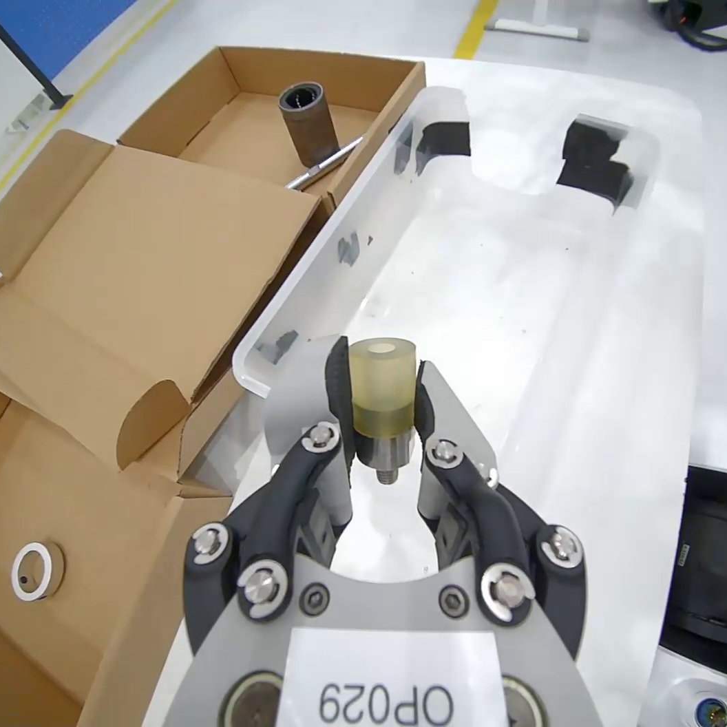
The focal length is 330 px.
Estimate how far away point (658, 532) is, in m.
0.224
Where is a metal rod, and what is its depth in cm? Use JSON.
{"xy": [326, 163], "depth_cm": 38.5}
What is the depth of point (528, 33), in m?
1.670
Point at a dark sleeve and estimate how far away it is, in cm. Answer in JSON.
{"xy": [308, 120], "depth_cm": 35.0}
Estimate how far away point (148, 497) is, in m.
0.286
